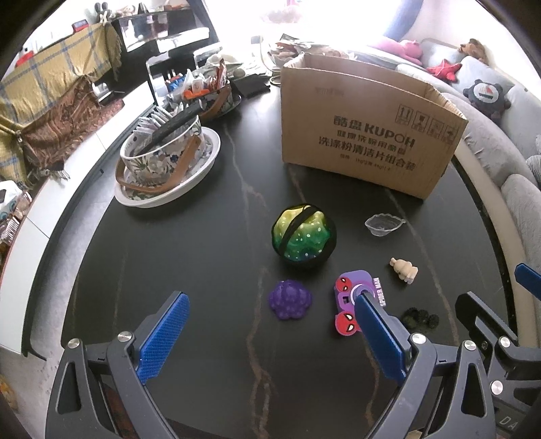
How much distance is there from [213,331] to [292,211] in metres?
0.14

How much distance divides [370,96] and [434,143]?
97mm

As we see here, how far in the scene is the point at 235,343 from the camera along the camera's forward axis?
0.18m

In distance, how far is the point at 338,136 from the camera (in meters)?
0.23

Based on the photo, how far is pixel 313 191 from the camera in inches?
10.78

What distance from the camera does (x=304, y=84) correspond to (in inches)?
7.37

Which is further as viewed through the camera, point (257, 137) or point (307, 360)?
point (257, 137)

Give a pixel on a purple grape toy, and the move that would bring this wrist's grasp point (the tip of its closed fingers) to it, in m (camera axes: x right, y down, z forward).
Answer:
(290, 299), offset (0.017, 0.021, 0.044)

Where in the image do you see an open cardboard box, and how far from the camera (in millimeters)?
(365, 135), 215 millimeters

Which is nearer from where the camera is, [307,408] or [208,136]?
[307,408]

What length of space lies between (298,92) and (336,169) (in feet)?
0.41

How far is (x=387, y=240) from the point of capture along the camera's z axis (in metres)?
0.23

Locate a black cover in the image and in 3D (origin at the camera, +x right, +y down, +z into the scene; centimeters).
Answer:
(303, 236), at (2.8, 0.2, 17.5)

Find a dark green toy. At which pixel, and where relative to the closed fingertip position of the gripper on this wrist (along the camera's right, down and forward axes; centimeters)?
(419, 317), offset (14.1, 4.3, 1.8)

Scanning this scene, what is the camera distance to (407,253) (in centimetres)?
21.5

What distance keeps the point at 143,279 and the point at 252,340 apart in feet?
0.51

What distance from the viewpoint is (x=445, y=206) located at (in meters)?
0.25

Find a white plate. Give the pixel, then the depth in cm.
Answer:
(195, 176), 27.5 cm

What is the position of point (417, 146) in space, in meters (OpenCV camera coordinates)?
(0.178, -0.109, 0.191)

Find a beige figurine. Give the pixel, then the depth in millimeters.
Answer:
[404, 270], 189 millimeters

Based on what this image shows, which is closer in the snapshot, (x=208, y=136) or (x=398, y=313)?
(x=398, y=313)

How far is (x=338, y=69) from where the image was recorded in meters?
0.25

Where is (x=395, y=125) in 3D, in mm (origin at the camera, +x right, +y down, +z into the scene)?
(144, -126, 185)
